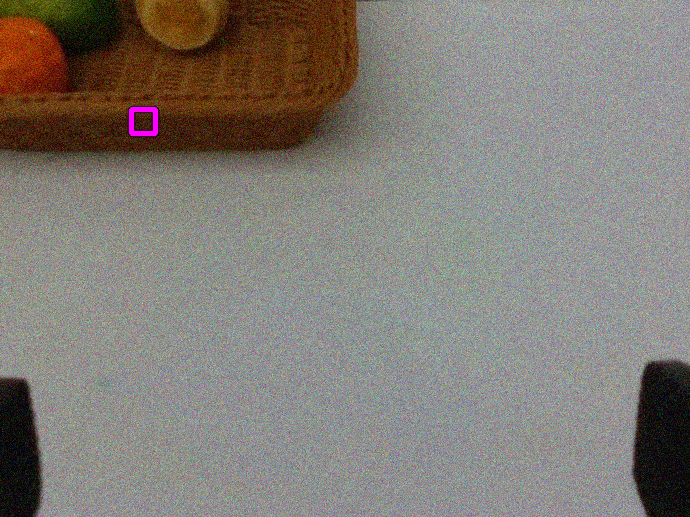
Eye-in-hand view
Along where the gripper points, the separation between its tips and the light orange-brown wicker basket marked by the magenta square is 396 millimeters.
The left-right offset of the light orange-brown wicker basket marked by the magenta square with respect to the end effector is 111 millimeters left.
